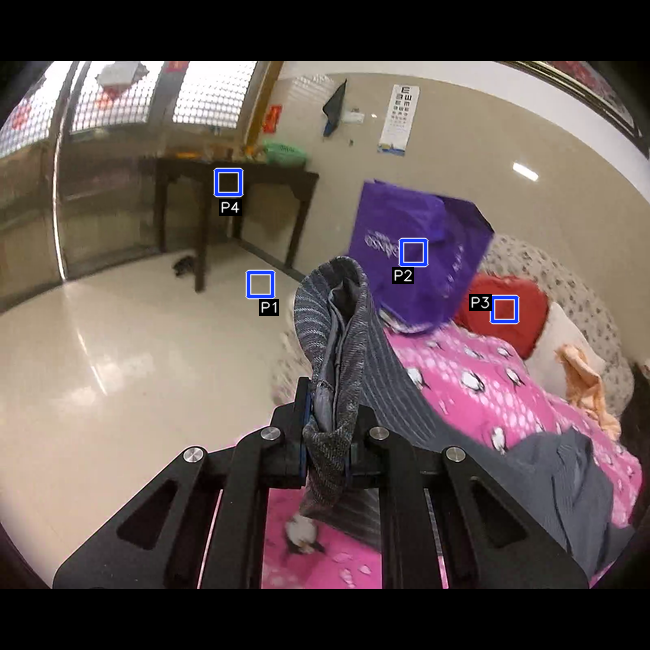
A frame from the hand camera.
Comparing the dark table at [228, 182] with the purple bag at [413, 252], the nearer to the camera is the purple bag.
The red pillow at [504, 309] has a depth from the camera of 27.8 inches.
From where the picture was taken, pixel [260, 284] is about 66.7 inches away.
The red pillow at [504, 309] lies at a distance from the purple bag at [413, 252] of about 19.3 inches.
